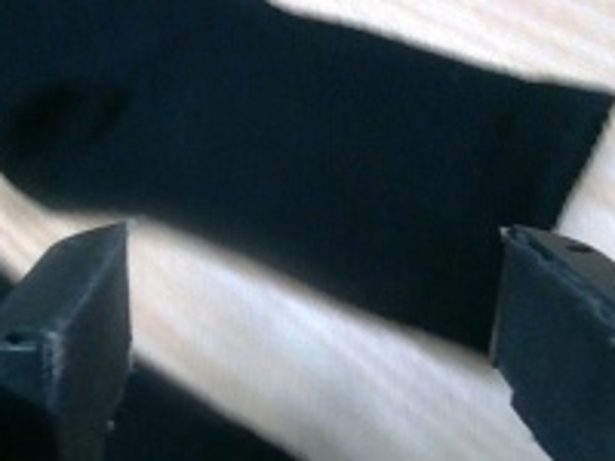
Q: How much distance separates the camera from point 410,450, in cm?
A: ~13.7 centimeters
Q: Distance from point 26,250 to point 410,450, in cm?
A: ~10.4 centimeters
Q: closer one? point 78,241 / point 210,59
A: point 78,241
Q: Please determine how far apart point 210,59 and point 78,241 are. Report lengths in cm.
A: ~10.5 centimeters
Q: Point 250,305 or point 281,59, farther from camera?
A: point 281,59
Q: Along the viewing direction, how far away is point 155,44, in cm?
A: ~19.3 centimeters
Q: Determine the distance from point 281,59 to point 250,305. Report lengths in cm.
A: ~7.3 centimeters
